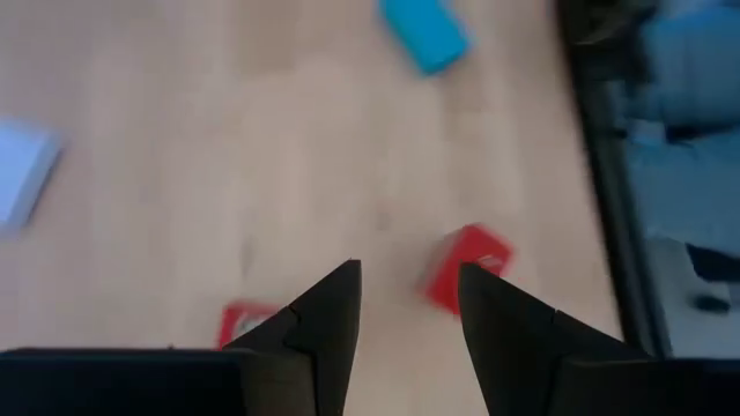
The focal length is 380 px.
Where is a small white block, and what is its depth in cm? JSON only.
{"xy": [29, 146], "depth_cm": 22.5}
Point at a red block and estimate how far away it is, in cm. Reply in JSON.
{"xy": [471, 244], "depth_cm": 18.8}
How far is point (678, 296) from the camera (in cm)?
24.2
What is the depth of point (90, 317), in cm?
22.5
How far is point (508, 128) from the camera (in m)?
0.259
